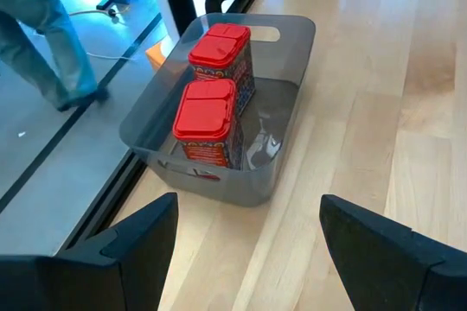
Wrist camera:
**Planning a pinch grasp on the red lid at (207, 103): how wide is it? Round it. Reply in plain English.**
Approximately 5 centimeters.

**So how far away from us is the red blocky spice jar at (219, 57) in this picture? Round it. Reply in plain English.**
Approximately 27 centimeters.

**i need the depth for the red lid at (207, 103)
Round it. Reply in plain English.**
Roughly 24 centimeters from the viewpoint.

